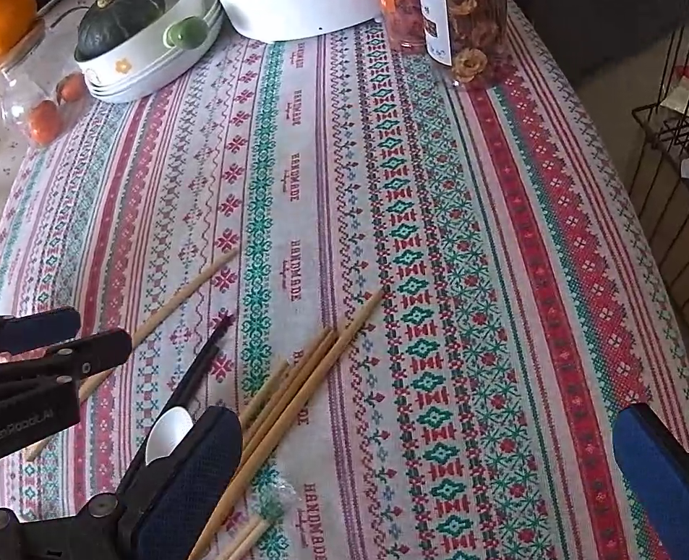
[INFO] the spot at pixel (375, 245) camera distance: 25.6 cm
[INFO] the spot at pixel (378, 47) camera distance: 34.2 cm
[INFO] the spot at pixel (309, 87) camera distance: 33.7 cm
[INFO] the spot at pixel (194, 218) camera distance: 30.8 cm
